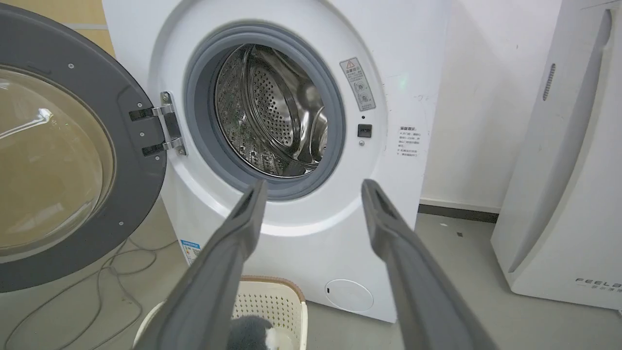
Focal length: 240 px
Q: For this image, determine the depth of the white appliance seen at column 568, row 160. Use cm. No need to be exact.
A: 46 centimetres
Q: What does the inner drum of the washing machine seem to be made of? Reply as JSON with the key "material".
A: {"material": "metal"}
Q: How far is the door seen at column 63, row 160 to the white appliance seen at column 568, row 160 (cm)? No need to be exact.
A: 93 centimetres
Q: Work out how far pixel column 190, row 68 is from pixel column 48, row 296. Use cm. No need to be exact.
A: 86 centimetres
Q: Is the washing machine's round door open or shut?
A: The washing machine's round door is open.
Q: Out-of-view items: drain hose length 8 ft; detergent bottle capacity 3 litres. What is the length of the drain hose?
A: 8 ft
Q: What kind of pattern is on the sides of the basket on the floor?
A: Rows of small holes
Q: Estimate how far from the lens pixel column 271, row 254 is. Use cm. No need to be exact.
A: 57 centimetres
